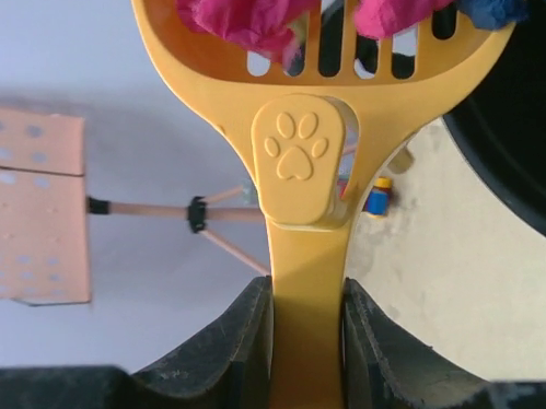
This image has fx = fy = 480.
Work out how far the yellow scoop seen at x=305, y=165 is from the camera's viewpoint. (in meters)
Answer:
Roughly 0.101 m
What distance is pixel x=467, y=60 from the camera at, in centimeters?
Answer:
Roughly 10.7 cm
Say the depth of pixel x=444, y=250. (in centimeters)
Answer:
Roughly 57.3 cm
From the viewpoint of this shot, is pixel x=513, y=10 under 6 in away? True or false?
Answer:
True
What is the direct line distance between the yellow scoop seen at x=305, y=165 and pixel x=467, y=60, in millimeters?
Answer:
Roughly 45 mm
